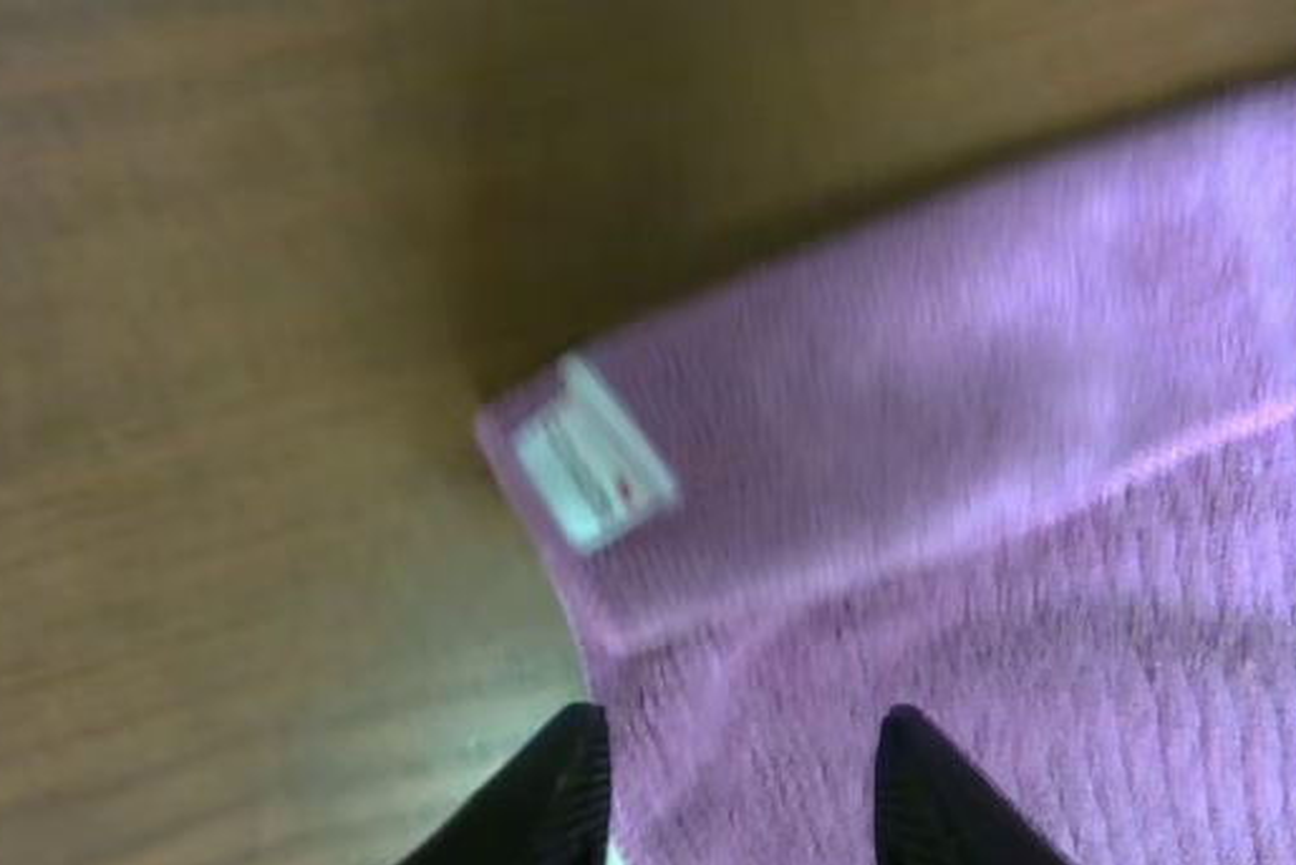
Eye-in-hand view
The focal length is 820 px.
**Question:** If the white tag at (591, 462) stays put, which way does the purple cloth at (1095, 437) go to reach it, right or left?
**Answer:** left

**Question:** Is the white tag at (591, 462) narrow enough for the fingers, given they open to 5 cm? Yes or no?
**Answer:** yes

